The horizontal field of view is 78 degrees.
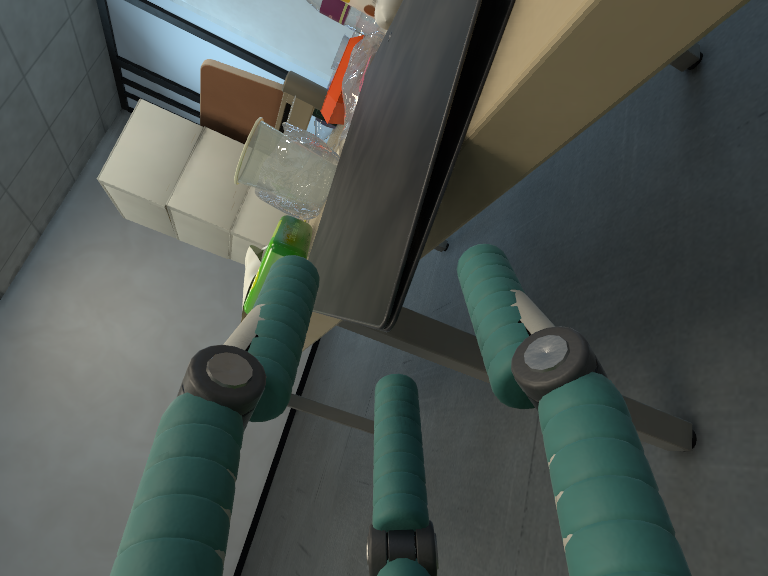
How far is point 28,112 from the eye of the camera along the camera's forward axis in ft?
11.110

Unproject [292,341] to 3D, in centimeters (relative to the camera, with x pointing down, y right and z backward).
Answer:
(1.1, -1.9, -10.1)

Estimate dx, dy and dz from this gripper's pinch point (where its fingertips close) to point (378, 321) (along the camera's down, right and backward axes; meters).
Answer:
(-0.004, -0.004, -0.012)

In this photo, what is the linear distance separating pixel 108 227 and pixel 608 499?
204.57 inches

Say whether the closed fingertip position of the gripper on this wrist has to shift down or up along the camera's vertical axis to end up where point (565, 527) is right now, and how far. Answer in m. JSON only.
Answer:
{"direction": "down", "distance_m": 0.018}

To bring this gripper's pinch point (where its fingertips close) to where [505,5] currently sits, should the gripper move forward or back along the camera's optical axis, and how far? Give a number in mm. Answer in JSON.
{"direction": "forward", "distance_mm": 23}

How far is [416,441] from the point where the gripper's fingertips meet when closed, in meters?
0.030

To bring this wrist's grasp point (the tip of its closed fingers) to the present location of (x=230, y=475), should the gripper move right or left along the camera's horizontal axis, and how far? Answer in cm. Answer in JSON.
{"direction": "left", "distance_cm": 2.6}

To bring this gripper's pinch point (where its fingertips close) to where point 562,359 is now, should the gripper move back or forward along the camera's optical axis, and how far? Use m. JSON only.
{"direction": "back", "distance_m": 0.050}

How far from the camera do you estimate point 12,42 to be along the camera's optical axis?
2.949 metres

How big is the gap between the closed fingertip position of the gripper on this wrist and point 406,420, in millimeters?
25

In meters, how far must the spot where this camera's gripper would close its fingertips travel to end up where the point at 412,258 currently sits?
0.026

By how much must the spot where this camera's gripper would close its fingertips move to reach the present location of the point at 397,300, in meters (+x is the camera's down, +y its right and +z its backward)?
(-0.010, 0.002, -0.010)

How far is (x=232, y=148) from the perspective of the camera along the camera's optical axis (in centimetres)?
112.8

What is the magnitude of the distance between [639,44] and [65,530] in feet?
16.061

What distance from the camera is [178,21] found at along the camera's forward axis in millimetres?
3607

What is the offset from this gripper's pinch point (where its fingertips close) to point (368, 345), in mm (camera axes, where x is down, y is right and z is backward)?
(357, -102, -2941)

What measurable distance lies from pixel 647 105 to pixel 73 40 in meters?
4.031

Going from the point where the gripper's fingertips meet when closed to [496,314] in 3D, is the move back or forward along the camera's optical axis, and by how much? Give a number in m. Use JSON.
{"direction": "back", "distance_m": 0.029}

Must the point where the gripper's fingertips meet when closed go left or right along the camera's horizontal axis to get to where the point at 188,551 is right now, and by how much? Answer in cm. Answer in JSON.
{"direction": "left", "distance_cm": 2.7}
